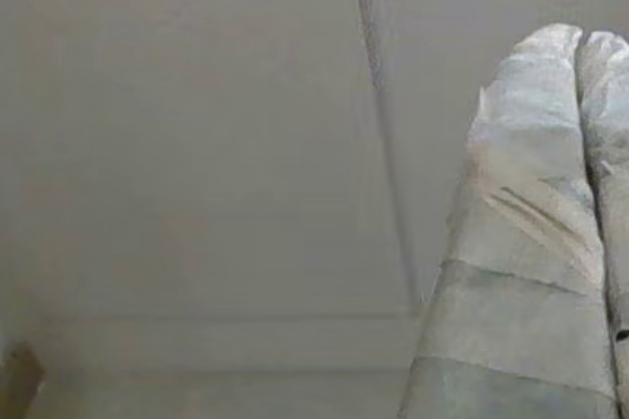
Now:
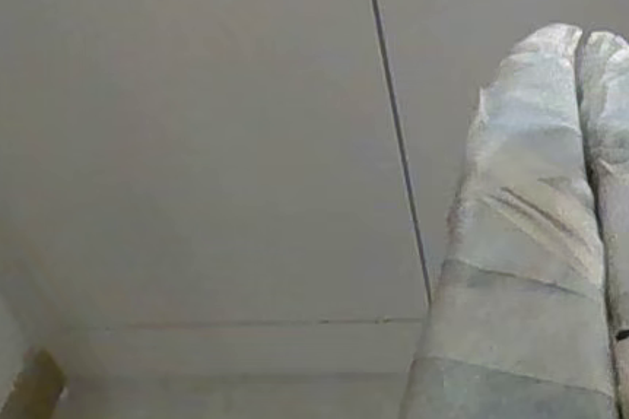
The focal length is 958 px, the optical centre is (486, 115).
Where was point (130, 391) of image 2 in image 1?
[109, 386]
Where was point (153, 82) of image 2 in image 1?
[137, 75]
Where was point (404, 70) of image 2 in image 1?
[391, 67]
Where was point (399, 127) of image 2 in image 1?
[384, 124]
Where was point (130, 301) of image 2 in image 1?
[110, 295]
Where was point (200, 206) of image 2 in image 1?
[183, 200]
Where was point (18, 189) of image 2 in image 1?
out of view
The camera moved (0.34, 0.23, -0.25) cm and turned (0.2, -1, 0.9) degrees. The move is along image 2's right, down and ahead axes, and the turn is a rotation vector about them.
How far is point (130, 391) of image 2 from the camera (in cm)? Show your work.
In image 1: (109, 386)
Lens distortion: small
With the camera's turn undone = (109, 386) rotated by (-0.2, 1, -0.9) degrees = (132, 394)
Parallax in y = 394 − 391 = 3 px, too small to triangulate
Depth by eye ≈ 128.8 cm
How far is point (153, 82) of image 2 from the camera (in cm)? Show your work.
In image 1: (137, 75)
Lens distortion: small
With the camera's turn undone = (137, 75) rotated by (-0.2, 1, -0.9) degrees = (155, 84)
Parallax in x = 155 − 153 = 2 px, too small to triangulate
Depth by eye ≈ 100.8 cm
